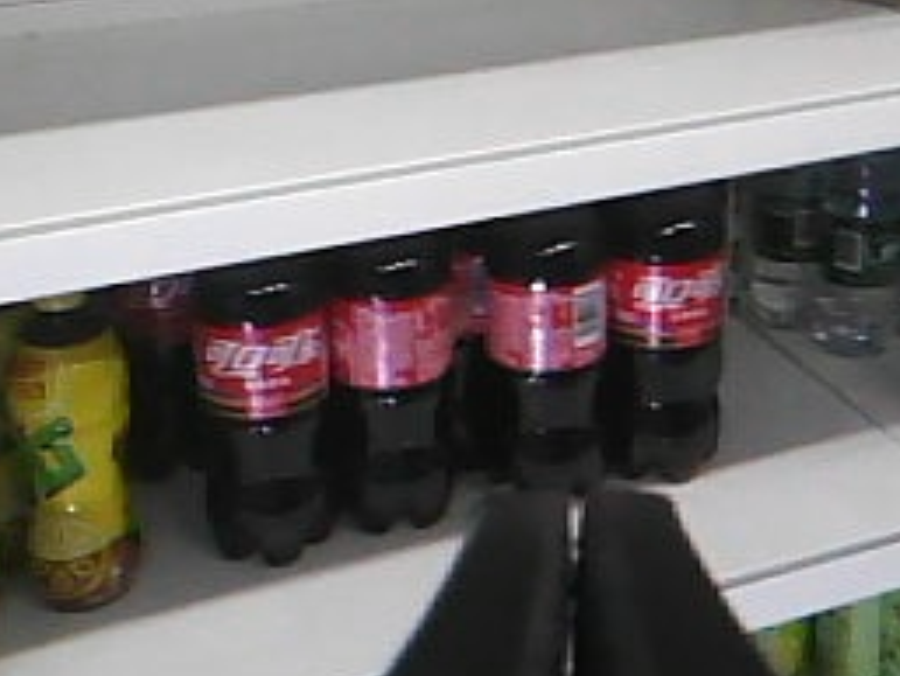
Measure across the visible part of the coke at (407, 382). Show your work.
Actual size ≈ 6.8 cm
Endpoints: (335, 381), (447, 384)
Size in pixels = sqrt((447 - 335)^2 + (384 - 381)^2) = 112 px
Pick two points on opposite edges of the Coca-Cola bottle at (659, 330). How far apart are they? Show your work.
Actual size ≈ 7.0 cm
Endpoints: (611, 330), (719, 330)
Size in pixels = 719 - 611 = 108 px
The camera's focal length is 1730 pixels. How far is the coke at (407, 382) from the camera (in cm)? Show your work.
Distance = focal length * actual size / size in pixels = 1730 * 6.8 / 112 = 105.0 cm
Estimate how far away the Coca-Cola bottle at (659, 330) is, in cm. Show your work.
Distance = focal length * actual size / size in pixels = 1730 * 7.0 / 108 = 112.1 cm
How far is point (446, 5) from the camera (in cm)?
113.7
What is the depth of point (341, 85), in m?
0.98
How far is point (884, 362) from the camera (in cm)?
130.3
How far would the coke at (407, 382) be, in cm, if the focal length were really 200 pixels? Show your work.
Distance = focal length * actual size / size in pixels = 200 * 6.8 / 112 = 12.1 cm
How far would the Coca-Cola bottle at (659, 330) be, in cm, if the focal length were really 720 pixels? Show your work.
Distance = focal length * actual size / size in pixels = 720 * 7.0 / 108 = 46.7 cm
